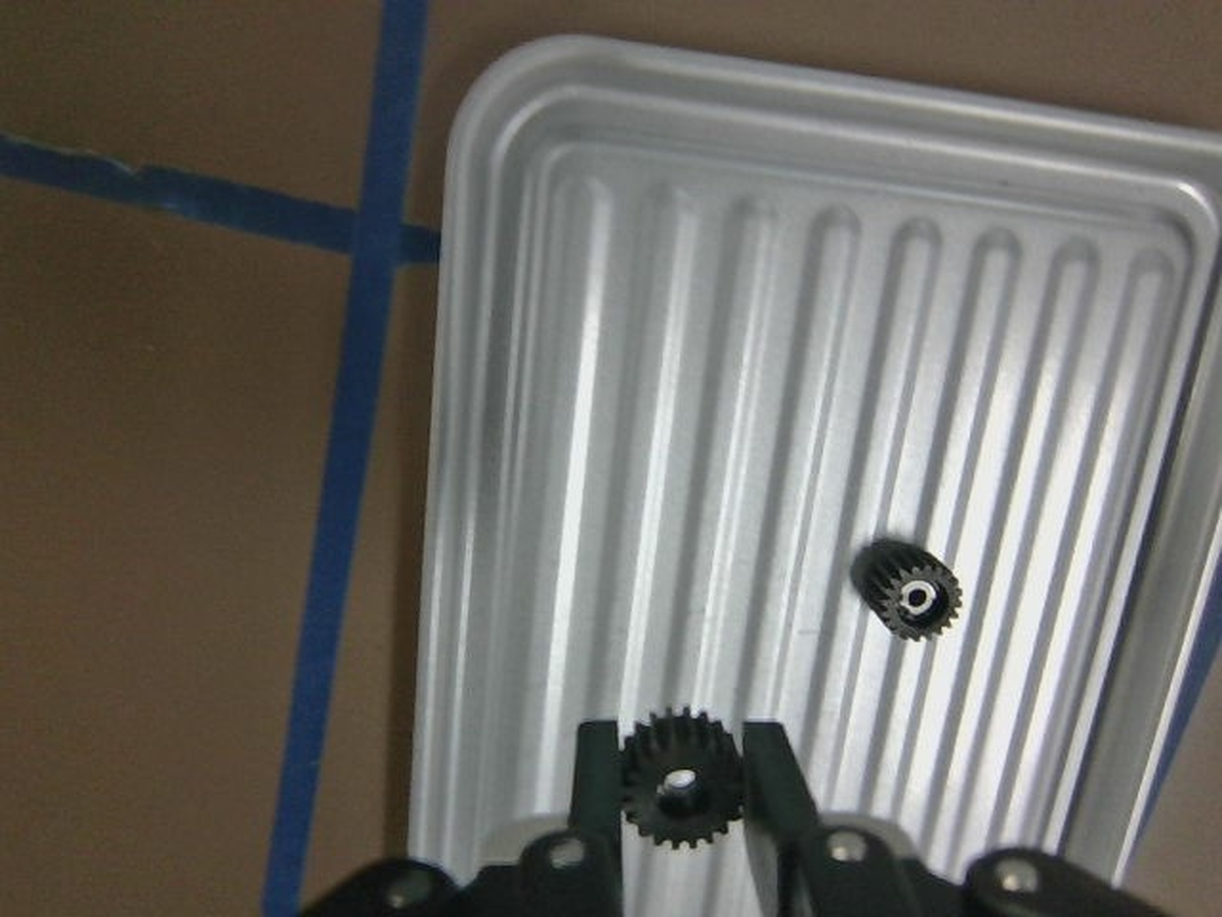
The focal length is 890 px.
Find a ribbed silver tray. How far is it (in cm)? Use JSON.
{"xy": [774, 316], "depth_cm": 22.4}
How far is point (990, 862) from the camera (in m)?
0.107
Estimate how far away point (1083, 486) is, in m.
0.245
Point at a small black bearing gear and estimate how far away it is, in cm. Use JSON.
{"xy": [680, 759], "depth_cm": 15.3}
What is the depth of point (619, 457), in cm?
23.1
